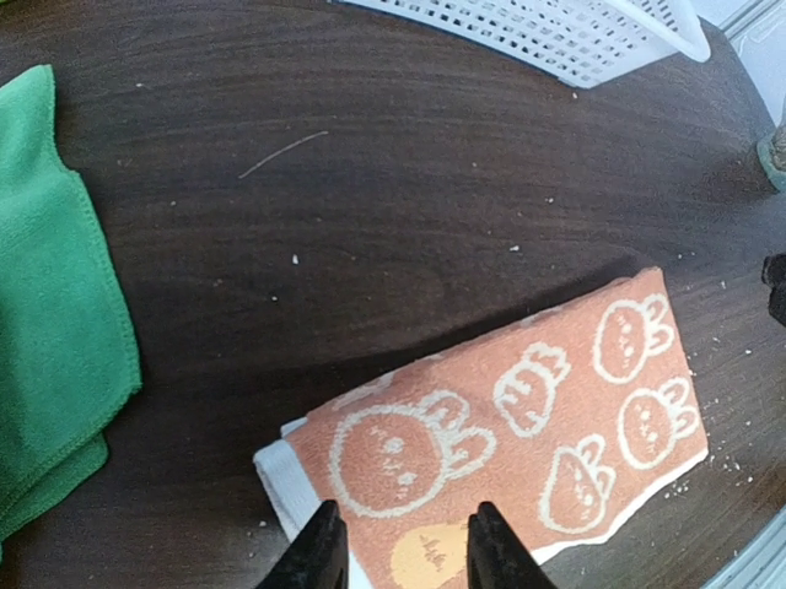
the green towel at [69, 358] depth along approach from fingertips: 6 cm
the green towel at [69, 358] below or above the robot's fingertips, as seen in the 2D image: Above
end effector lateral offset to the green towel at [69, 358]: Left: 16 cm
